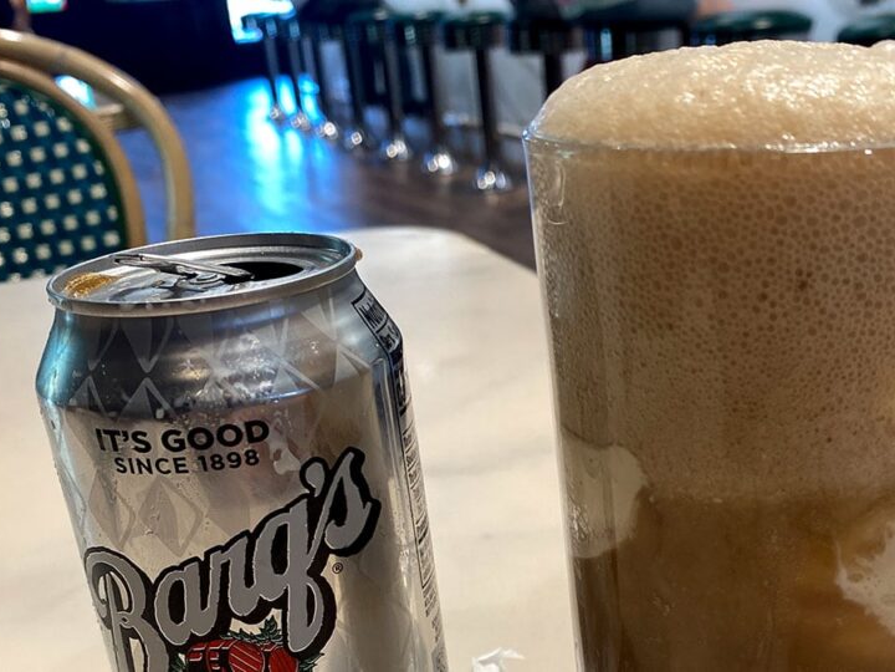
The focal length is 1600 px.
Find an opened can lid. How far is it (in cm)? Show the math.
Position in the image: (201, 275)
Edge pixels: (47, 293), (356, 255)
Apparent size = √((356 - 47)² + (293 - 255)²) = 311 px
Actual size ≈ 5.5 cm
Depth = focal length × actual size / apparent size = 1600 × 5.5 / 311 = 28.3 cm
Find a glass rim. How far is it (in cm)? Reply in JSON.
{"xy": [801, 149], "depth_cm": 25.3}
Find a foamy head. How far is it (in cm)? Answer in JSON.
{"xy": [788, 97], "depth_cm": 25.5}
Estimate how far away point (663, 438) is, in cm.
26.6
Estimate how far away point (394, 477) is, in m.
0.28
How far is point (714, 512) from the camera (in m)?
0.27
